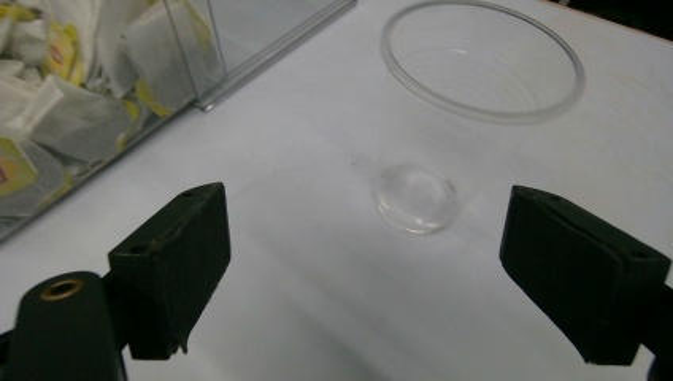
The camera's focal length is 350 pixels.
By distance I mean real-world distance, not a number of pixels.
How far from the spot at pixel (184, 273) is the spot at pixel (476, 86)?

14.1 cm

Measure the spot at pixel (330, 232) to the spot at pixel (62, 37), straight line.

16.8 cm

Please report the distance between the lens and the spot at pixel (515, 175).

21.3 cm

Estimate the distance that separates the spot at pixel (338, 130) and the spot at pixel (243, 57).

9.4 cm

